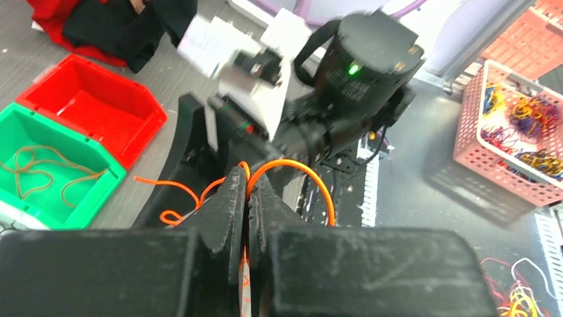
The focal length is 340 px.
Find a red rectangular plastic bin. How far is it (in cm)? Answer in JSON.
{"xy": [94, 101], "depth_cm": 59.2}
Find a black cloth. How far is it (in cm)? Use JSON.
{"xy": [105, 26], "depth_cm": 62.4}
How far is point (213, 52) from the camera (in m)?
0.182
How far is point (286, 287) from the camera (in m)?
0.032
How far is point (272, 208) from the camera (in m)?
0.095
